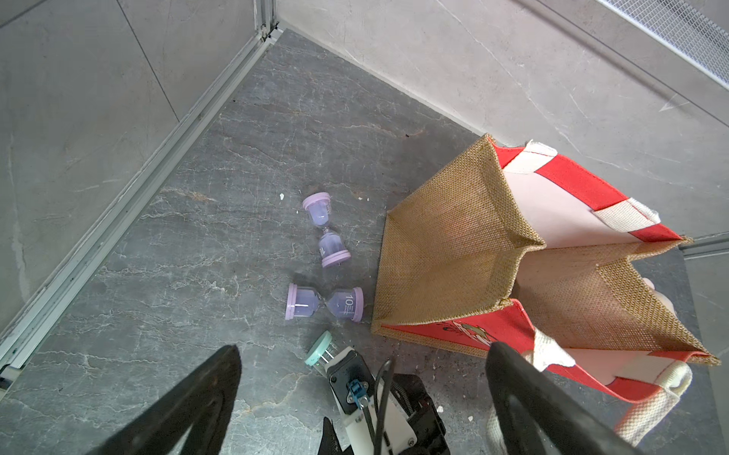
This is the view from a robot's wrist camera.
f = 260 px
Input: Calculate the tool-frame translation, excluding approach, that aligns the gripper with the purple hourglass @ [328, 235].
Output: left: 5.2 centimeters, down: 10.6 centimeters
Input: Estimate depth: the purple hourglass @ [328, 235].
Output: 38.2 centimeters
